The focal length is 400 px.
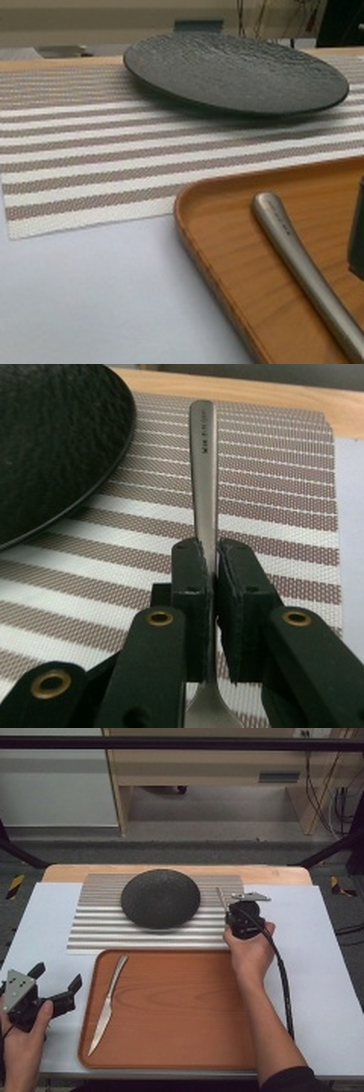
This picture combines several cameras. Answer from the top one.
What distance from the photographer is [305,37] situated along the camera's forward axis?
5.874 ft

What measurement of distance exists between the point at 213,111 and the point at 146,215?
0.15 metres

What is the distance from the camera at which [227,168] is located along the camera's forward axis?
275mm

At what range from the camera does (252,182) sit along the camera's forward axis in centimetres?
25.0

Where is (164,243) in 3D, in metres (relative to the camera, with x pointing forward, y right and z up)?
(0.207, -0.010, -0.032)

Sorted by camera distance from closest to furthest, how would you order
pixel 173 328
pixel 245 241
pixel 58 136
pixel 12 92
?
pixel 173 328, pixel 245 241, pixel 58 136, pixel 12 92

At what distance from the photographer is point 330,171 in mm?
275

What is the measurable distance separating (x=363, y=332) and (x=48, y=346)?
0.412 feet

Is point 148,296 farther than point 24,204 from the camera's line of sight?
No

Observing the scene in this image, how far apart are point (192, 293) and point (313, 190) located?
120 millimetres

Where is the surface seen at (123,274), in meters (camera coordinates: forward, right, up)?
(0.186, -0.027, -0.043)

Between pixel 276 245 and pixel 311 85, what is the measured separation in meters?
0.23

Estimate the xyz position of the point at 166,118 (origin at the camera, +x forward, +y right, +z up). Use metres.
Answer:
(0.325, -0.014, 0.052)

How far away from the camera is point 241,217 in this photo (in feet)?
0.75

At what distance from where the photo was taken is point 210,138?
1.006ft

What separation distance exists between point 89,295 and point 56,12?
4.386 feet

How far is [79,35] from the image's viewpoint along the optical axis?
1373 mm

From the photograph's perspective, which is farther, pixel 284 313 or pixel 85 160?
pixel 85 160

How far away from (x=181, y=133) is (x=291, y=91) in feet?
0.42

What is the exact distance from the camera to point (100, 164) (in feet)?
0.84

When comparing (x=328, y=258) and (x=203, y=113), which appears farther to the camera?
(x=203, y=113)

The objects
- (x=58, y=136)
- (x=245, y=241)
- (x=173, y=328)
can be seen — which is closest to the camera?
(x=173, y=328)

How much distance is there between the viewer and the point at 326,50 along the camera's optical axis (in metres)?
0.61
